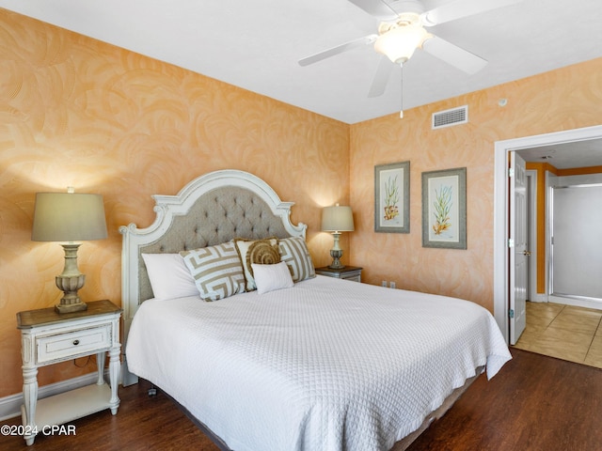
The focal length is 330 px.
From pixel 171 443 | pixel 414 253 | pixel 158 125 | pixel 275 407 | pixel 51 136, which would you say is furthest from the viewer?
pixel 414 253

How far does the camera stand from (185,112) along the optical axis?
115 inches

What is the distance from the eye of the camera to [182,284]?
97.7 inches

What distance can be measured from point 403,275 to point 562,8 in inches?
111

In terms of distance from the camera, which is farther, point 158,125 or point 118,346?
point 158,125

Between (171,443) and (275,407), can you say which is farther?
(171,443)

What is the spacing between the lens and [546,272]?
17.1 ft

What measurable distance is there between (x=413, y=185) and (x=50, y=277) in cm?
359

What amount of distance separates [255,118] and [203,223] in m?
1.27

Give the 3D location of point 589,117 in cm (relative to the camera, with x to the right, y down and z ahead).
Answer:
(240, -90, 276)

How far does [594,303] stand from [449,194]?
3224mm

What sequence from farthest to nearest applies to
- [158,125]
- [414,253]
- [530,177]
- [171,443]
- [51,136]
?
[530,177], [414,253], [158,125], [51,136], [171,443]

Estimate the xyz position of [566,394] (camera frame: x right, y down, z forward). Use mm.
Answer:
(1945, 1236, 2420)

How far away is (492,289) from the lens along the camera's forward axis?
332 cm

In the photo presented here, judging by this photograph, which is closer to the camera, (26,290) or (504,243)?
(26,290)

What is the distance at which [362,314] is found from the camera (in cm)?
204

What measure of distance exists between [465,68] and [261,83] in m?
1.84

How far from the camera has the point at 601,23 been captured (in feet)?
7.27

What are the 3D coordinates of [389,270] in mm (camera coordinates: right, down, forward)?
(1119, 562, 4160)

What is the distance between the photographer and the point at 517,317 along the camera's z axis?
3.43m

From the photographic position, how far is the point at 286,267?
2.88 meters

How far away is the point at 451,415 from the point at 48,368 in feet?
8.93

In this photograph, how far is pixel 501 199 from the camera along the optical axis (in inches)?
127
